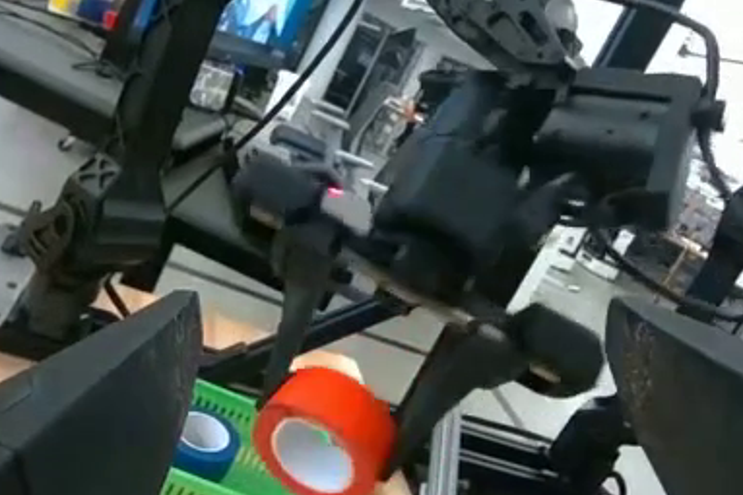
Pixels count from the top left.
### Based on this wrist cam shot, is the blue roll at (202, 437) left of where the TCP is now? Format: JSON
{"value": true}

